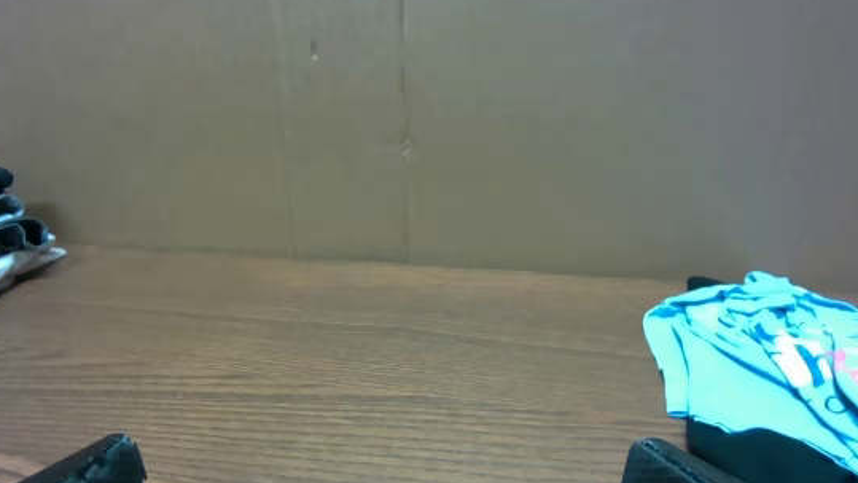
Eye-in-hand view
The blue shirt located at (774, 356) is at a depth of 411 mm.
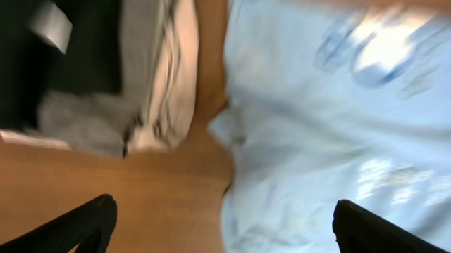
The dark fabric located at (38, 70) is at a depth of 191 mm.
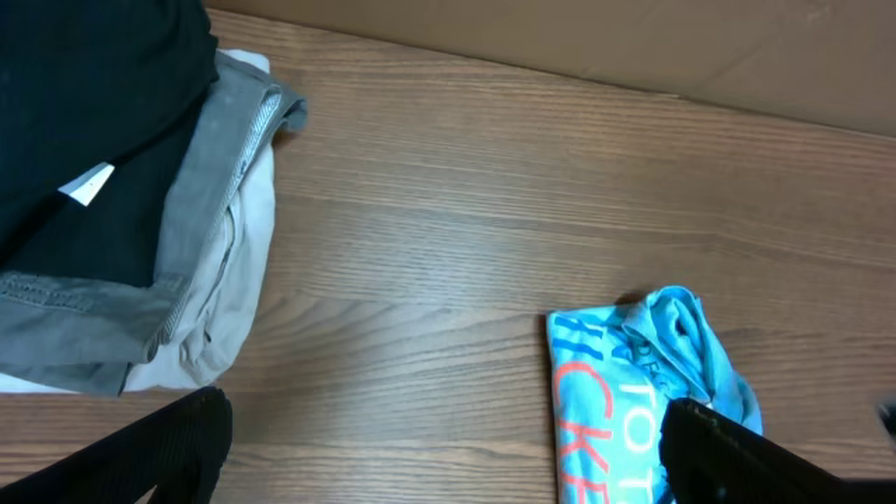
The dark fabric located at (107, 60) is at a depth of 253 mm.
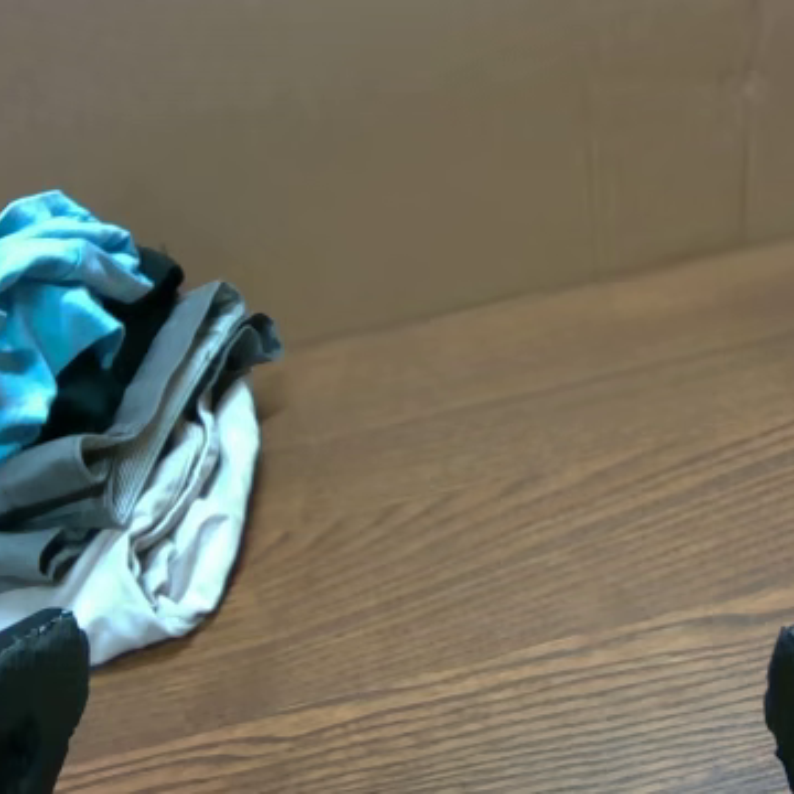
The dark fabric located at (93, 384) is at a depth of 361 mm.
